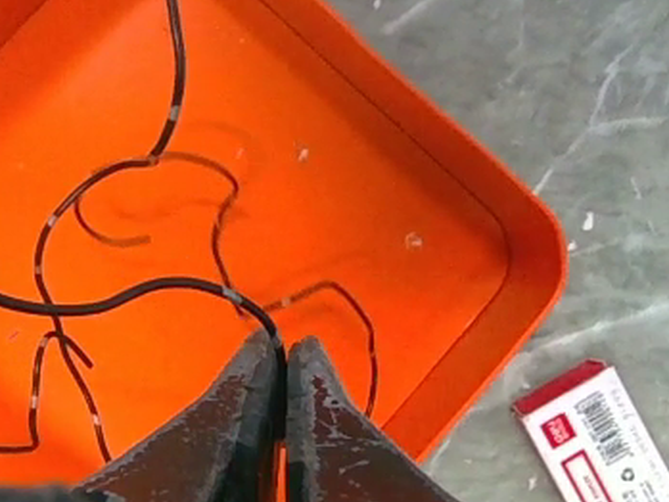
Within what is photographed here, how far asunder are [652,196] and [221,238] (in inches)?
6.31

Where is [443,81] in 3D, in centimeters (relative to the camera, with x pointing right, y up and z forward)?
(3.9, 6.1, 29.9)

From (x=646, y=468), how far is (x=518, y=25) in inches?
6.49

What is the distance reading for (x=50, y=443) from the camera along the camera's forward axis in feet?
0.92

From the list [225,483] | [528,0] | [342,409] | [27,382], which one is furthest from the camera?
[528,0]

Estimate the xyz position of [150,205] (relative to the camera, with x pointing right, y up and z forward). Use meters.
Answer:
(-0.063, 0.015, 0.283)

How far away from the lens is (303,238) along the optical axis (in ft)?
0.95

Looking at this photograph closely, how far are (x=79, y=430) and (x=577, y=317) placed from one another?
0.18m

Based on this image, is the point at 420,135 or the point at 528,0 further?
the point at 528,0

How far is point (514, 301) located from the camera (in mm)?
272

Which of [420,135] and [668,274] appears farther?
[668,274]

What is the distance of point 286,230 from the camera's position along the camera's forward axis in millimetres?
290

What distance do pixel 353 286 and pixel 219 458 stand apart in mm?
207

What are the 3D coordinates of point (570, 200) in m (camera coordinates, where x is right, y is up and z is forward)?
(0.087, 0.019, 0.305)

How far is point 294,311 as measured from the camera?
0.29 metres

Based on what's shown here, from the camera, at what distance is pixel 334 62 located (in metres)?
0.28

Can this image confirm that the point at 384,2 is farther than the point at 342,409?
Yes

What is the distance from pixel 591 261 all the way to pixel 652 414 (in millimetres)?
62

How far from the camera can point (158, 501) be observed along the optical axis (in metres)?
0.07

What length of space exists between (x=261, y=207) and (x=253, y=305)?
0.04m

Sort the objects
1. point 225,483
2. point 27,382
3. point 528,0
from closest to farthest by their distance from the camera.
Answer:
point 225,483 < point 27,382 < point 528,0

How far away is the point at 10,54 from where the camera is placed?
0.905ft

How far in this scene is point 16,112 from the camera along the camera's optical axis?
0.28 m
